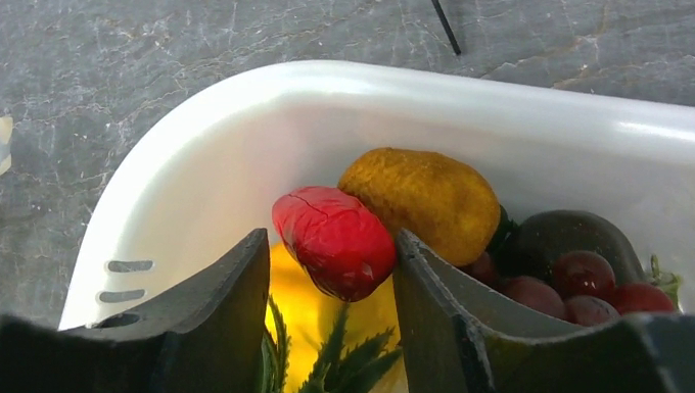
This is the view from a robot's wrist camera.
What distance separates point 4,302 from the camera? 0.378 m
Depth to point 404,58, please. 0.280 m
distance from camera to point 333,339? 0.159 m
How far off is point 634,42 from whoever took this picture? 0.241 m
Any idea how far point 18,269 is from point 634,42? 0.486 m
